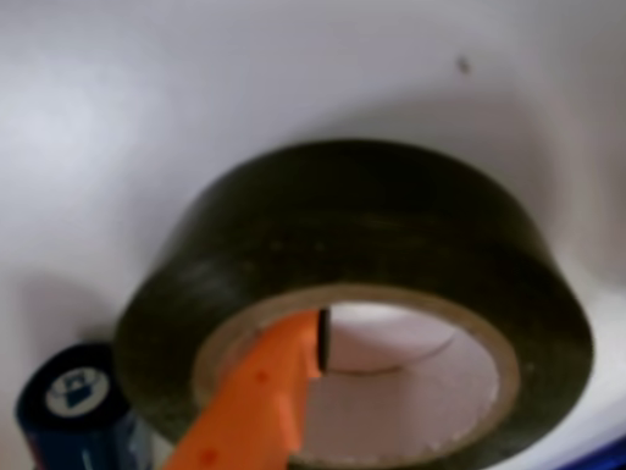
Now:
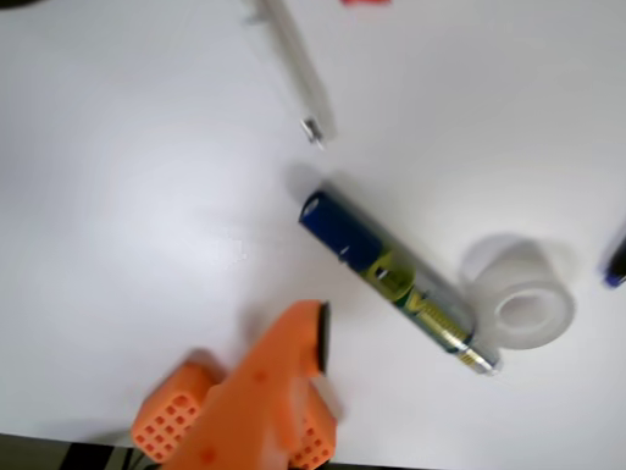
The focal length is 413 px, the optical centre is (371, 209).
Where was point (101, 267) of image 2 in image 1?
out of view
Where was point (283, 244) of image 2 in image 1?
out of view
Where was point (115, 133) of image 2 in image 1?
out of view
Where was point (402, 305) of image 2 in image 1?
out of view
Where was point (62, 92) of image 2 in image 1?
out of view
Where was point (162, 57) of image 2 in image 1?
out of view
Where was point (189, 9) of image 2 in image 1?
out of view
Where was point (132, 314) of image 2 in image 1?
out of view
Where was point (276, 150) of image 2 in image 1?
out of view
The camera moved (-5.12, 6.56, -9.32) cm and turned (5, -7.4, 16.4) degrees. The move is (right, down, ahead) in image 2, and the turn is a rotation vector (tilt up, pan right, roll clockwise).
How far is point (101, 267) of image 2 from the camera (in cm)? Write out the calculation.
Same point in image 1: out of view, so can't triangulate
Estimated depth ≈ 19.0 cm
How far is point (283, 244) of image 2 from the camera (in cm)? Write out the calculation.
Same point in image 1: out of view, so can't triangulate
Estimated depth ≈ 18.8 cm
